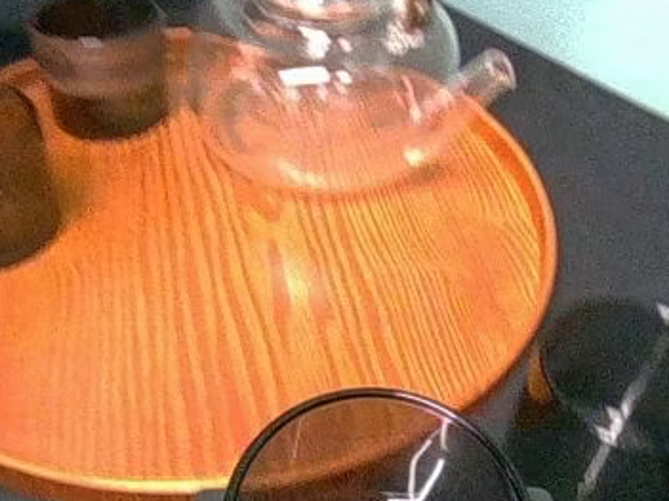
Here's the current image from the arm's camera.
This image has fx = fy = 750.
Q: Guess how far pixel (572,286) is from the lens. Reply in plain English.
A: Looks like 348 mm.
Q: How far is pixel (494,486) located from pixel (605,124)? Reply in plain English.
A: About 337 mm apart.
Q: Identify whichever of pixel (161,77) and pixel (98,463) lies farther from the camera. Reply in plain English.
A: pixel (161,77)
